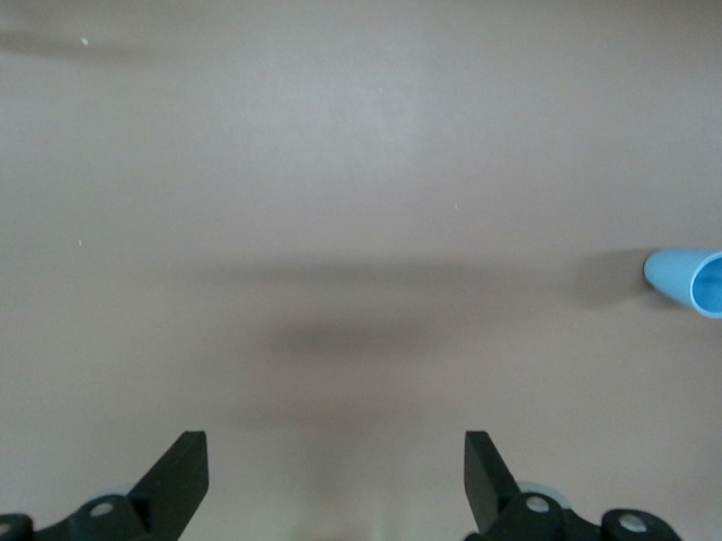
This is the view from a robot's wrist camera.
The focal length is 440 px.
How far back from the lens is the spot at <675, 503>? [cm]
69.9 cm or so.
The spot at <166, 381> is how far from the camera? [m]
It's about 0.622 m away.
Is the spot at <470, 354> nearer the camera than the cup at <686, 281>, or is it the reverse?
It looks like the cup at <686, 281> is nearer.
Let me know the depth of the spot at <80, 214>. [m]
I'd estimate 0.566 m.
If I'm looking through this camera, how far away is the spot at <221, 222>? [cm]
57.5 cm, roughly.
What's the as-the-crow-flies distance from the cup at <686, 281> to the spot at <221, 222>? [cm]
About 58.4 cm, straight-line.
